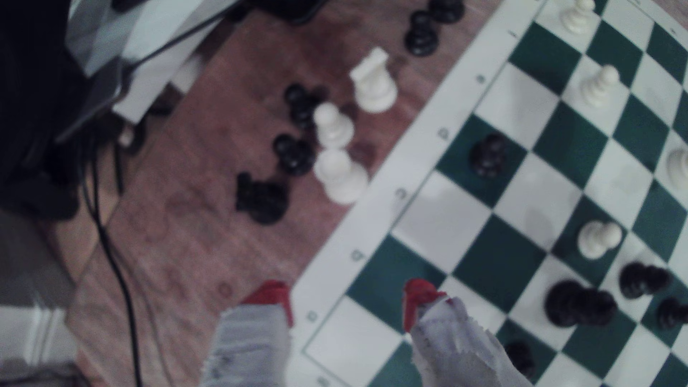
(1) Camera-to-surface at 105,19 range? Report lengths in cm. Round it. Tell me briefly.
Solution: Somewhere near 27 centimeters.
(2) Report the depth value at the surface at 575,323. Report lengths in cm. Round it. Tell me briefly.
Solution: Approximately 18 centimeters.
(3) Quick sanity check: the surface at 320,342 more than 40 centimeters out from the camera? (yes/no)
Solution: no
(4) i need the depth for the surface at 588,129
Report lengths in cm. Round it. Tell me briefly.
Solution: Looks like 21 centimeters.
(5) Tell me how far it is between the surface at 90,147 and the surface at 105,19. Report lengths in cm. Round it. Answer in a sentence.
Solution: They're about 11 centimeters apart.
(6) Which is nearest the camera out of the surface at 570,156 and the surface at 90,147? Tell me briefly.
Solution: Closer: the surface at 570,156
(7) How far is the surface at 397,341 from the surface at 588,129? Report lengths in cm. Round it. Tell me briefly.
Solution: Straight line: 15 centimeters.
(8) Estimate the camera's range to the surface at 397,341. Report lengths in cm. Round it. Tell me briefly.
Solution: About 21 centimeters.
